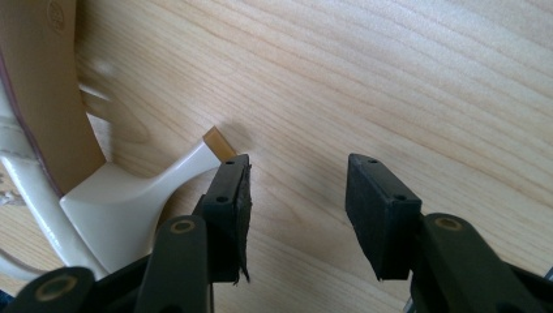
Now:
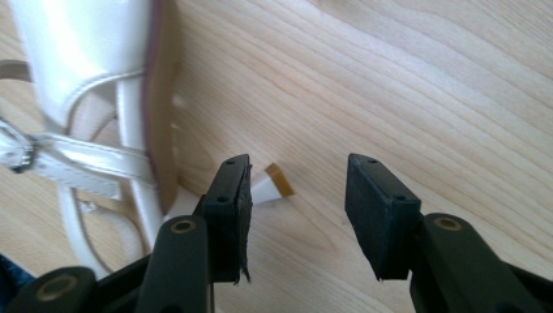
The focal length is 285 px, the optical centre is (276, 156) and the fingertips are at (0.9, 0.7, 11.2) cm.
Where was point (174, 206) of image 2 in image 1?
[79, 185]
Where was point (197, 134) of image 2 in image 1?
[128, 104]
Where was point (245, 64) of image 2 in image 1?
[169, 10]
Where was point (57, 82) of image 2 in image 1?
out of view
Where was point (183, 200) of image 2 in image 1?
[102, 179]
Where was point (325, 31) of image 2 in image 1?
out of view
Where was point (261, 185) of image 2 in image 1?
[195, 153]
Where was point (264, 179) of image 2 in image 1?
[199, 145]
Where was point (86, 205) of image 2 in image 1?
[3, 196]
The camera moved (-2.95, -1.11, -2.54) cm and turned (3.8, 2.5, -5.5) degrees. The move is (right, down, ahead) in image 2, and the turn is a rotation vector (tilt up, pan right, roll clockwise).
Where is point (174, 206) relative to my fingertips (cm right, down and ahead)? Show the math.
Match in image 1: (79, 185)
Lens distortion: small
With the camera's turn undone = (79, 185) rotated by (-3.8, -2.5, 5.5) degrees = (56, 185)
Shift in x = 56 − 174 = -118 px
Pixels from centre = 56 − 276 = -220 px
Depth = (focal length × move right − pixels from centre × move ahead) / shift = (285 × (-2.95) − (-220) × (-2.54)) / (-118) = (-840.75 − 558.8) / (-118) = -1399.55 / (-118) = 11.9 cm
Right of the camera = (x − centre x) × depth / focal length = (174 − 276) × 11.9 / 285 = -4.3 cm
Down from the camera = (y − centre y) × depth / focal length = (206 − 156) × 11.9 / 285 = 2.1 cm
Offset = (right, down, depth) − fingertips = (-4.3, 2.1, 11.9) − (0.9, 0.7, 11.2) = (-5.2, 1.4, 0.7) cm
Between the fingers? no
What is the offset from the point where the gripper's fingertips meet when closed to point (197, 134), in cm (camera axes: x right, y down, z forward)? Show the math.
Match in image 1: (128, 104)
Lens distortion: small
With the camera's turn undone = (128, 104) rotated by (-3.8, -2.5, 5.5) degrees = (119, 108)
Shift in x = 119 − 197 = -78 px
Pixels from centre = 119 − 276 = -157 px
Depth = (focal length × move right − pixels from centre × move ahead) / shift = (285 × (-2.95) − (-157) × (-2.54)) / (-78) = (-840.75 − 398.78) / (-78) = -1239.53 / (-78) = 15.9 cm
Right of the camera = (x − centre x) × depth / focal length = (197 − 276) × 15.9 / 285 = -4.4 cm
Down from the camera = (y − centre y) × depth / focal length = (134 − 156) × 15.9 / 285 = -1.2 cm
Offset = (right, down, depth) − fingertips = (-4.4, -1.2, 15.9) − (0.9, 0.7, 11.2) = (-5.3, -1.9, 4.7) cm
Between the fingers? no
